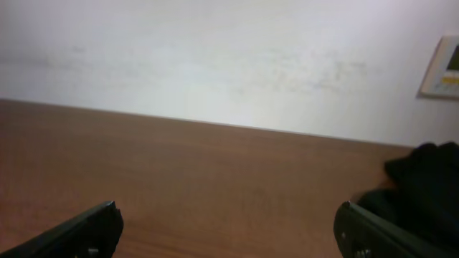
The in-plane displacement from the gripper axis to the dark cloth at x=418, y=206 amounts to 265 millimeters right and 162 millimeters down.
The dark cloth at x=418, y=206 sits 357 millimeters from the gripper's fingertips.
